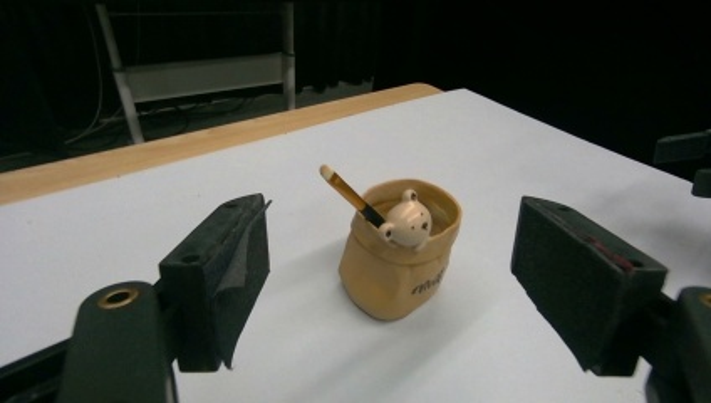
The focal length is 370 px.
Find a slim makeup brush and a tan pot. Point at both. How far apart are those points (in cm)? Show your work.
Slim makeup brush: at (336, 182), depth ≈ 20.5 cm
Tan pot: at (391, 274), depth ≈ 24.3 cm
Gap in the image plane ≈ 6.9 cm
Depth gap = 24.3 - 20.5 = 3.8 cm
Total distance = √(gap in the image plane² + depth gap²) = √(6.9² + 3.8²) = 7.9 cm
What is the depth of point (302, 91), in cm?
227.6
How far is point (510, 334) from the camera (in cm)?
27.4
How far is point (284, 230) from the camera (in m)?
0.339
